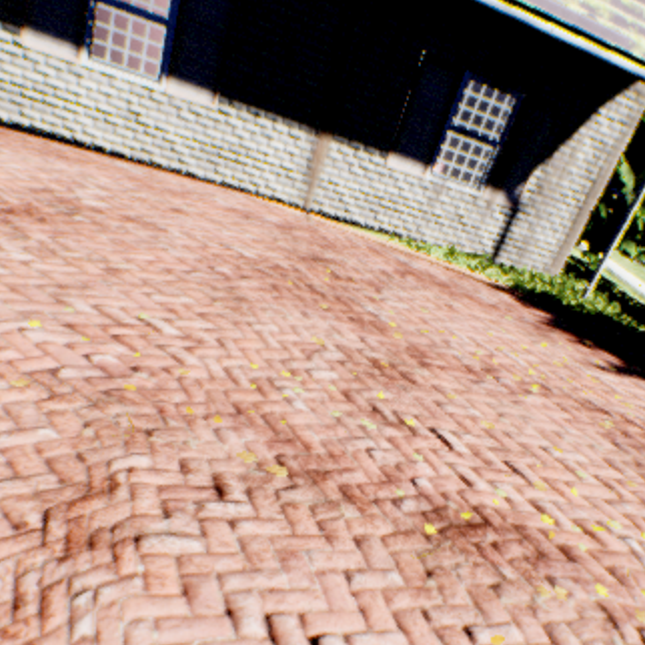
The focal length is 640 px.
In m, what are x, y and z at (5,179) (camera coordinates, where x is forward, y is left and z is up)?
(7.67, 3.46, 1.49)

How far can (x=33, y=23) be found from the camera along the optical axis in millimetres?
8924

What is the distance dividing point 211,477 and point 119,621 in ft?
3.91

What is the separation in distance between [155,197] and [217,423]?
508 centimetres

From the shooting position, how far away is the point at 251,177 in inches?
399

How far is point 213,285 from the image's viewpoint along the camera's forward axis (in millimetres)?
6644

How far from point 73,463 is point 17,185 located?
194 inches

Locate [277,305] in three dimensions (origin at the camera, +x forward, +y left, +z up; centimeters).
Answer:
(662, 44, 13)

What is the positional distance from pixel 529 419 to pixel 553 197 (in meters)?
6.40

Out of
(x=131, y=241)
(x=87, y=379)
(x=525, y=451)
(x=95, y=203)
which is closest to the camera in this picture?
(x=87, y=379)

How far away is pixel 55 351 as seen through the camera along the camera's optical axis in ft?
15.4

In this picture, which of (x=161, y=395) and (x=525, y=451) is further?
(x=525, y=451)

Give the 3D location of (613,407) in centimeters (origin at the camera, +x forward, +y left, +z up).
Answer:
(653, -310, -92)

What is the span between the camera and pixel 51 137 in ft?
31.8

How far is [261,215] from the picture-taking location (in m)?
9.48

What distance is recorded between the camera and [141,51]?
1291 cm

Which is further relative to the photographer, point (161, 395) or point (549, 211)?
point (549, 211)

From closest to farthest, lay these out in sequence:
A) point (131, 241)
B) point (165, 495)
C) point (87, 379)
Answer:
point (165, 495)
point (87, 379)
point (131, 241)

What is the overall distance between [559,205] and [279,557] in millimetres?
9445

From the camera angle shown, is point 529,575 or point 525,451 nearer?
point 529,575

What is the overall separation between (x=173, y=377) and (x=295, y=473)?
131 cm

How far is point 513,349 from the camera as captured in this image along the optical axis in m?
7.33

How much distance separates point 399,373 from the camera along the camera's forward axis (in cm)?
587
